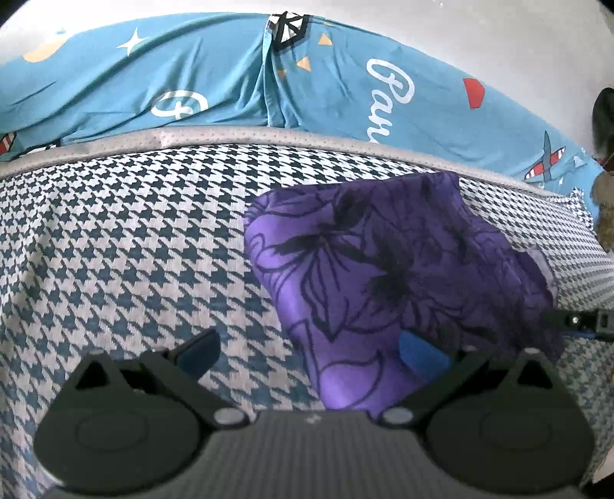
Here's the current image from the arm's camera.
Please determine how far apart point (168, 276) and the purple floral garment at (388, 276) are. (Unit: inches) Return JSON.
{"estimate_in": 5.7}
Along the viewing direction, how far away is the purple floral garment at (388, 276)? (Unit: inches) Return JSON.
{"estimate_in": 6.6}
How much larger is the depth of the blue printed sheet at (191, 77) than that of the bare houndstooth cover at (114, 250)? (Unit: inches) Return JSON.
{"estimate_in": 2.7}
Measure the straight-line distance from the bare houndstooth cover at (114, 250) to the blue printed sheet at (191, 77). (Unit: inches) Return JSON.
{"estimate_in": 8.1}
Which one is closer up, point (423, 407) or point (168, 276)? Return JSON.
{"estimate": "point (423, 407)"}
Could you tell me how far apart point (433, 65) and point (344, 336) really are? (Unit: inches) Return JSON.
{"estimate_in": 16.3}
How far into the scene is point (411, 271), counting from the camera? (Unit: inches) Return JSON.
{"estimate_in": 7.0}
